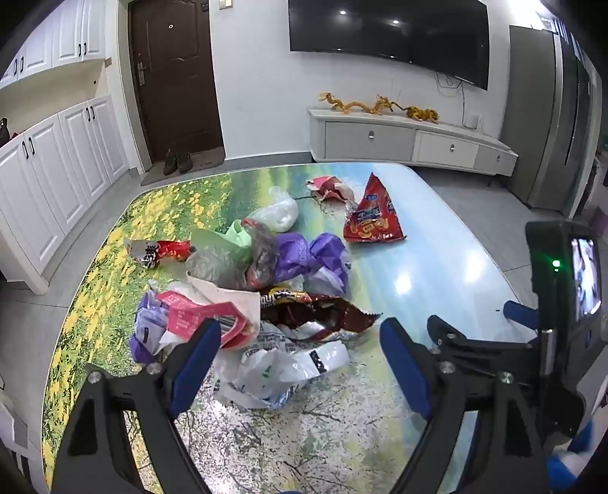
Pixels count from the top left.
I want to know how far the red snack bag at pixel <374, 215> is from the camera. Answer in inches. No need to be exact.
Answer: About 10 in.
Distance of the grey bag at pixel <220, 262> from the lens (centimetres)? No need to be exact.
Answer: Looks like 17 cm.
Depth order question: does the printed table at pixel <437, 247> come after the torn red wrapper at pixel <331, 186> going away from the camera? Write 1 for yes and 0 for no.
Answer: 0
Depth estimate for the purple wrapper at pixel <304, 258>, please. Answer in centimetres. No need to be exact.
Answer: The depth is 19 cm.
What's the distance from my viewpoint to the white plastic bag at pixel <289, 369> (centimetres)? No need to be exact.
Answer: It's 13 cm away.
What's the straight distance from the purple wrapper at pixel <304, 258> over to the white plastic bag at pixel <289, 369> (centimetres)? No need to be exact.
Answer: Roughly 9 cm.
